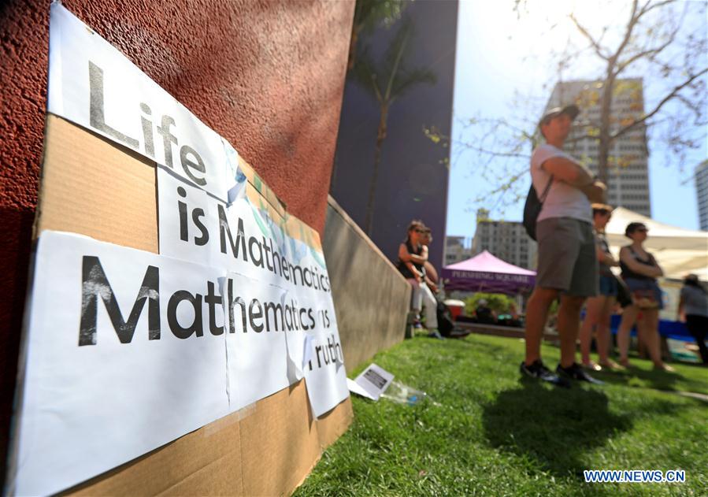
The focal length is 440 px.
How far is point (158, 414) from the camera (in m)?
0.940
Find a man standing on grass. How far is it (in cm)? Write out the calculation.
Position in the image: (561, 249)
Edge pixels: (558, 383), (565, 107)
Size in pixels = sqrt((565 - 558)**2 + (383 - 107)**2) = 276 px
Actual size ~ 163.4 cm
Distance = focal length * actual size / size in pixels = 440 * 163.4 / 276 = 260.5 cm
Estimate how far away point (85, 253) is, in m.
0.887
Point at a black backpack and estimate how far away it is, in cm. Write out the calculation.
Position in the image: (534, 208)
Edge pixels: (529, 237), (551, 176)
Size in pixels = sqrt((551 - 529)**2 + (237 - 176)**2) = 65 px
Actual size ~ 41.7 cm
Distance = focal length * actual size / size in pixels = 440 * 41.7 / 65 = 282.3 cm
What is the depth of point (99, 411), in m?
0.866
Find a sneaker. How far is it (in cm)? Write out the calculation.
Position in the image: (543, 373)
Edge pixels: (521, 365), (569, 385)
Size in pixels = sqrt((569 - 521)**2 + (385 - 365)**2) = 52 px
Actual size ~ 31.4 cm
Distance = focal length * actual size / size in pixels = 440 * 31.4 / 52 = 265.7 cm
